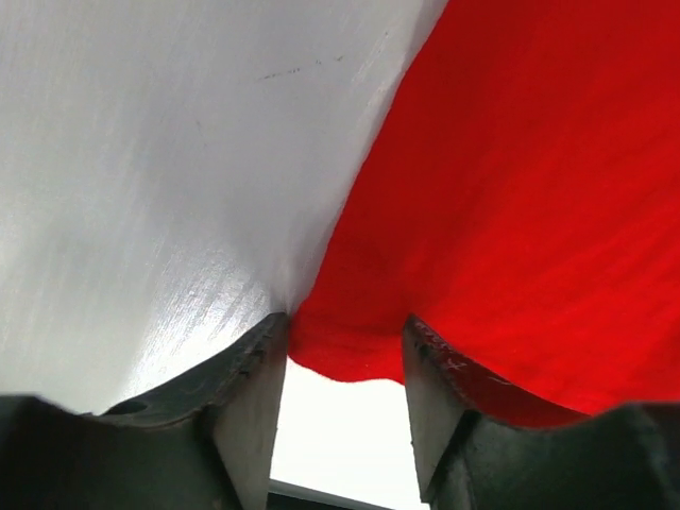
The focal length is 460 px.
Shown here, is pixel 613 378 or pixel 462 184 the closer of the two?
pixel 462 184

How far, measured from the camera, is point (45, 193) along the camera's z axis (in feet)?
0.393

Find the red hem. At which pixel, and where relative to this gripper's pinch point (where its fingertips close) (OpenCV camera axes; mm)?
(587, 191), offset (69, -38, -22)

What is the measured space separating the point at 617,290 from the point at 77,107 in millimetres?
165

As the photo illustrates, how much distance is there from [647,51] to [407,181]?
64 millimetres

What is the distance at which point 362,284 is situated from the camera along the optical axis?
14.2cm

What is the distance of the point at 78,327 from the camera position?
145mm

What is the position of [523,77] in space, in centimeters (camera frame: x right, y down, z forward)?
(4.4, -4.3, 10.9)

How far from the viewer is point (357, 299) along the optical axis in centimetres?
14.5

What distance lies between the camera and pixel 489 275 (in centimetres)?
14.2

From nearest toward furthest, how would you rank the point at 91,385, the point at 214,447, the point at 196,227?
the point at 214,447
the point at 196,227
the point at 91,385

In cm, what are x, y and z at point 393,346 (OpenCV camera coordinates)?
(1.9, 3.2, 15.8)

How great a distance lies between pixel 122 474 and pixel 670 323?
174 mm

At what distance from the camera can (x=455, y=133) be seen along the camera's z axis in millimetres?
116

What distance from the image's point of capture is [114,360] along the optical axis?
6.10 inches

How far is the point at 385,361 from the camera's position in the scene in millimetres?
162

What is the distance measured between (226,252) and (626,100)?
0.114 metres

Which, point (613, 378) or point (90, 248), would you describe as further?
point (613, 378)
